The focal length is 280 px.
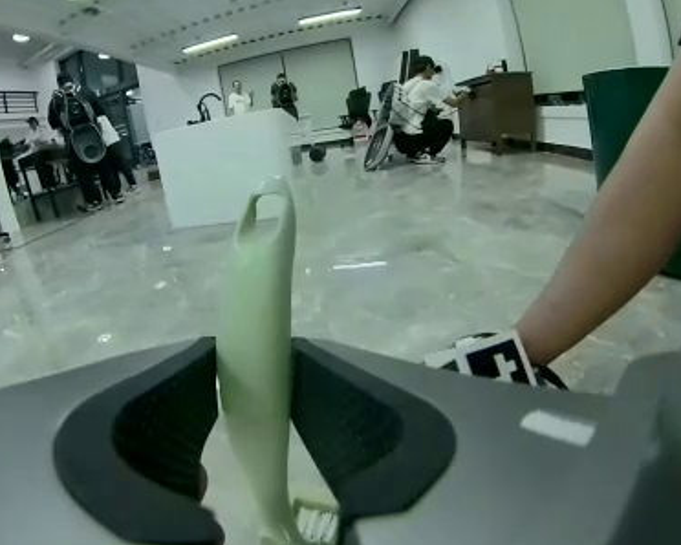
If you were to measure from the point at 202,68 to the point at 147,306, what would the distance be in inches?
257.09

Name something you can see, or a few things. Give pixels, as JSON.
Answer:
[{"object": "handle", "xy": [259, 335]}]

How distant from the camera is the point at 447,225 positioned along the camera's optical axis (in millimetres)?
1083

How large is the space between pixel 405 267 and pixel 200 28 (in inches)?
226.40

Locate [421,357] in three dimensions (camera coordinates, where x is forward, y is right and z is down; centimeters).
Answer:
(53.6, 15.2, 15.7)

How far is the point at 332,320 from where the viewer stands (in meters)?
0.643

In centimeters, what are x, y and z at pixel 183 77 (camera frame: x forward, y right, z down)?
(453.8, -336.4, -443.5)

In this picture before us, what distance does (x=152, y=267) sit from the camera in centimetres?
90.9

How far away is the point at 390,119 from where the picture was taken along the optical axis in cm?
216.0

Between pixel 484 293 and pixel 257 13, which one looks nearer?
pixel 484 293

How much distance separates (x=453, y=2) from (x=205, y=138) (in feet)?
13.953

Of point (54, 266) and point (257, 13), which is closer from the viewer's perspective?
point (54, 266)

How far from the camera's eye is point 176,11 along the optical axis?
2.565 m

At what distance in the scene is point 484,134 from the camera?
251.1 centimetres

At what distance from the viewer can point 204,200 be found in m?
1.281

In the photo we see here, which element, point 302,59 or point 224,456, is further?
point 302,59

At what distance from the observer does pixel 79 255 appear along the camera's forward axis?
3.406ft

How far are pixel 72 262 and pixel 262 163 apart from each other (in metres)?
1.109
